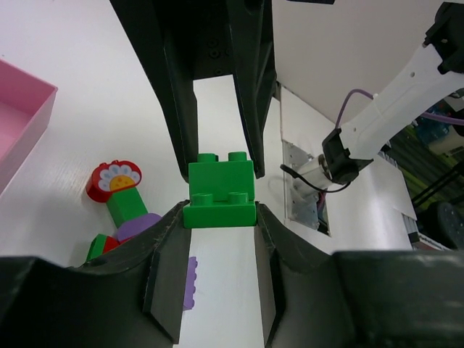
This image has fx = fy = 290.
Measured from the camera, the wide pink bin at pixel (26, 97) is 32.7 cm away.
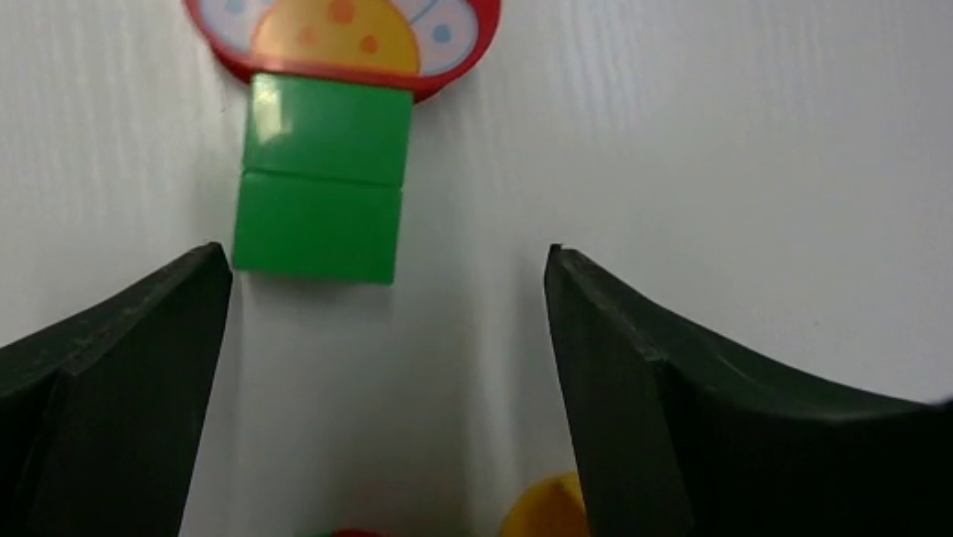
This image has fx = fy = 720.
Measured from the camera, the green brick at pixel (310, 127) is 13.8 cm away.
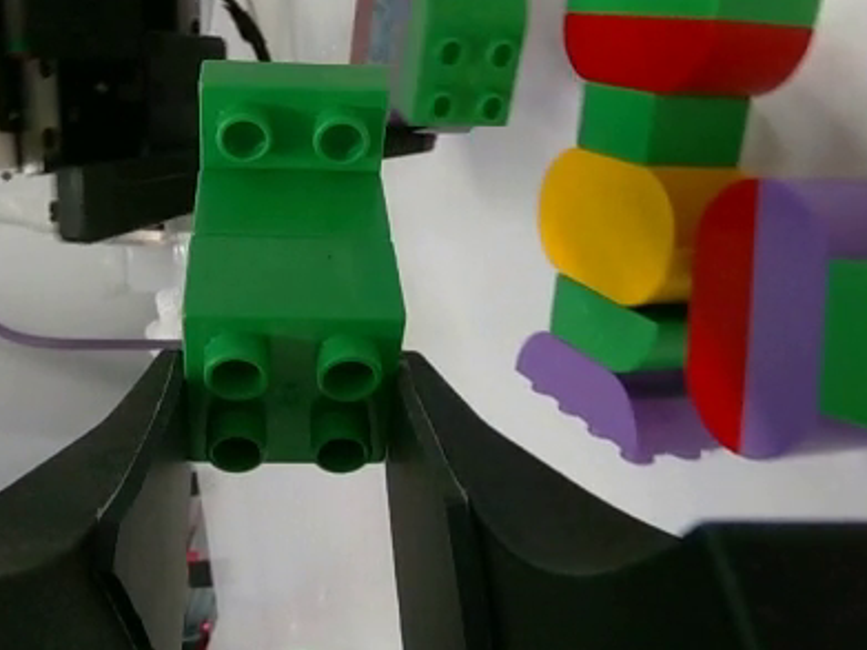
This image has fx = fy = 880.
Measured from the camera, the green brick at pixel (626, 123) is 23.4 cm away.
